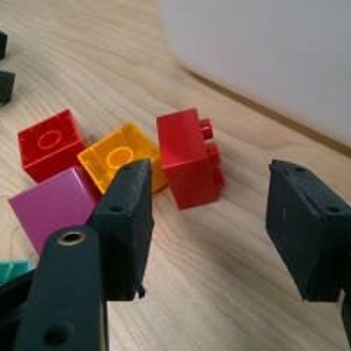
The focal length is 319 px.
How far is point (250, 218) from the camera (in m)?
0.139
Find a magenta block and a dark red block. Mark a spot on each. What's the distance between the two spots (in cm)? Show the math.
Magenta block: pixel (59, 205), depth ~ 13.4 cm
Dark red block: pixel (189, 157), depth ~ 12.6 cm
Offset across the image ~ 5.8 cm
Depth offset = 13.4 - 12.6 = 0.8 cm
Distance = sqrt(offset across the image**2 + depth offset**2) = sqrt(5.8**2 + 0.8**2) = 5.9 cm
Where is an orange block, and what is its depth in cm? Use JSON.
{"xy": [120, 155], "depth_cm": 15.1}
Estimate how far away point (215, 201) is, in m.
0.147
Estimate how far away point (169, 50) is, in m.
0.236
